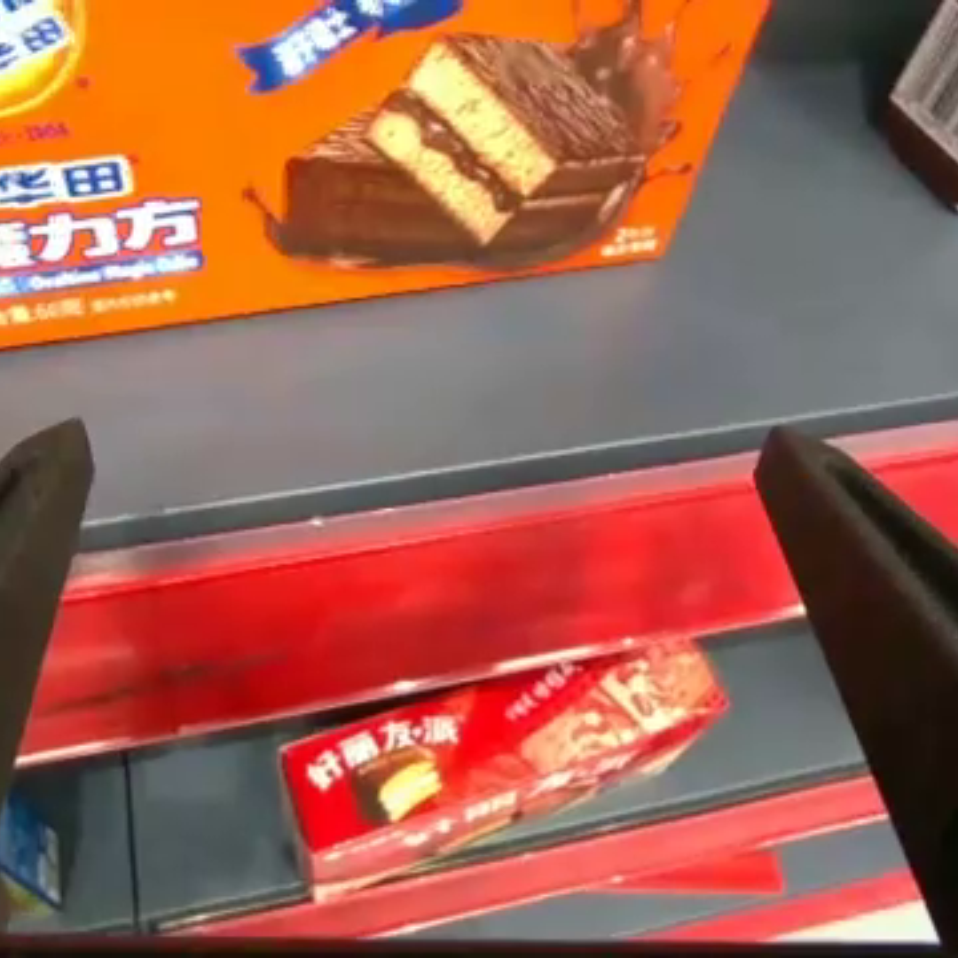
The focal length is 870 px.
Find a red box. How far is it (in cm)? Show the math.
Position in the image: (493, 754)
Edges: (298, 824), (717, 684)
Size in the image = sqrt((717 - 298)**2 + (824 - 684)**2) = 442 px
Real size ~ 24.2 cm
Depth = focal length * real size / size in the image = 870 * 24.2 / 442 = 47.6 cm
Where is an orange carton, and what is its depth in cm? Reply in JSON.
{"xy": [97, 163], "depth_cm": 16.4}
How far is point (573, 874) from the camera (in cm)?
52.4
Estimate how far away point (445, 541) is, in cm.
17.5
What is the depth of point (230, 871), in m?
0.530
